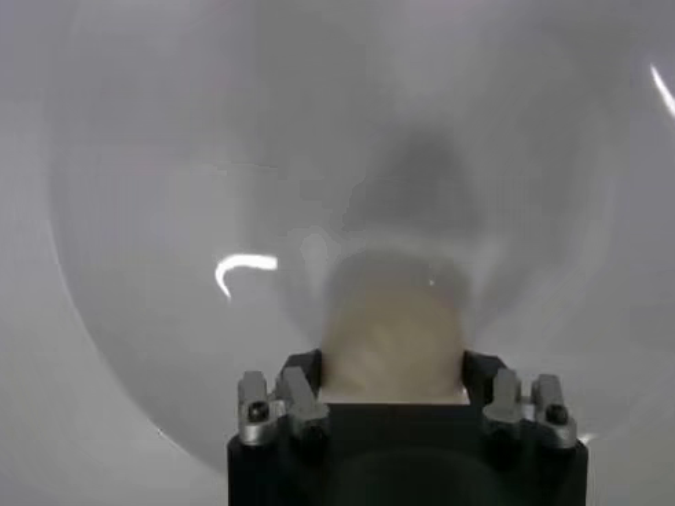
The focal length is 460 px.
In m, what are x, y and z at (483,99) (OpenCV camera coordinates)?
(0.071, -0.074, 0.216)

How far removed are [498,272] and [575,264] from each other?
0.132 ft

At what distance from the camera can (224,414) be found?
0.240 metres

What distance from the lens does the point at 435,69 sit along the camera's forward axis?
0.704ft

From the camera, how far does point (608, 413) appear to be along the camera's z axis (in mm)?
239

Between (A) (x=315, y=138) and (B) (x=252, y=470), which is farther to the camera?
(A) (x=315, y=138)

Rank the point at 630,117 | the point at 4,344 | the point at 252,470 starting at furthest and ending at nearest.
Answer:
the point at 4,344 > the point at 630,117 > the point at 252,470

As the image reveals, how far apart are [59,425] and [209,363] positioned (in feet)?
0.308

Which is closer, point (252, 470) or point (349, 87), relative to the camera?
point (252, 470)

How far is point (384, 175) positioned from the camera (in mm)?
225

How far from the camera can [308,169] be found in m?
0.225

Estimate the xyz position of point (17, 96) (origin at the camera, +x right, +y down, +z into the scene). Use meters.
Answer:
(-0.152, -0.074, 0.228)

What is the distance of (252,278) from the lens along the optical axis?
0.767ft

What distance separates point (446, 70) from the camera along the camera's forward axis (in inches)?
8.44

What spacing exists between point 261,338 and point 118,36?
15.2cm

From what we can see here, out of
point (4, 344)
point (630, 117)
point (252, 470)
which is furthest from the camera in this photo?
point (4, 344)

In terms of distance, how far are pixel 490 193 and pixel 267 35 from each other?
0.130m

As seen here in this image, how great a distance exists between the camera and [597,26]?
202 millimetres

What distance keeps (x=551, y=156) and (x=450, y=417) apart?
14.0cm

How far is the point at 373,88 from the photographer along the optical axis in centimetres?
21.7

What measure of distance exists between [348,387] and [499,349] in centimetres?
8.3

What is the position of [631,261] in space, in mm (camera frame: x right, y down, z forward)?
(152, 5, 224)

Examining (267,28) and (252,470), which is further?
(267,28)
